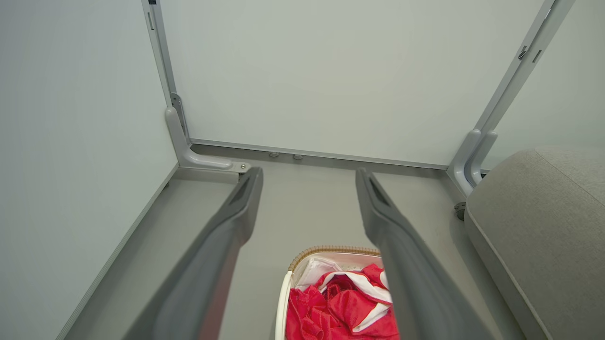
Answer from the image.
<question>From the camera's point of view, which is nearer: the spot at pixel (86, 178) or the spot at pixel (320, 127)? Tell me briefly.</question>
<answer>The closer one is the spot at pixel (86, 178).</answer>
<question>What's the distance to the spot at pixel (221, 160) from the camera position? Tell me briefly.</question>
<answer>About 0.70 m.</answer>
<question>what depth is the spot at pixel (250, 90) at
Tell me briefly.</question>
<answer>About 0.68 m.</answer>
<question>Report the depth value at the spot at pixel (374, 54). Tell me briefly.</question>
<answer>0.62 m, roughly.</answer>
